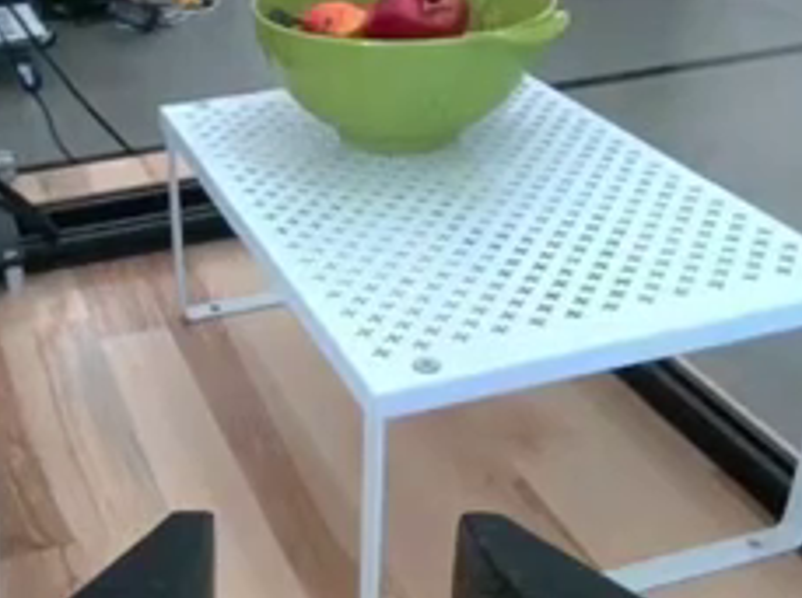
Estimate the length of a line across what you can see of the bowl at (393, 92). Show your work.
Physical span ≈ 12.5 cm
Edge pixels: (264, 46), (530, 63)
Apparent span = √((530 - 264)² + (63 - 46)²) = 267 px
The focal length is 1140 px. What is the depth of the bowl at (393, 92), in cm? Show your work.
Distance = focal length × physical span / apparent span = 1140 × 12.5 / 267 = 53.4 cm
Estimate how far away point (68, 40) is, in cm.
389.0
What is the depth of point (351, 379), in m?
0.419
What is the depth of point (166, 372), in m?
0.671
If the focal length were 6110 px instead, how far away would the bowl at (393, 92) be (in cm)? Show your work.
Distance = focal length × physical span / apparent span = 6110 × 12.5 / 267 = 286.0 cm
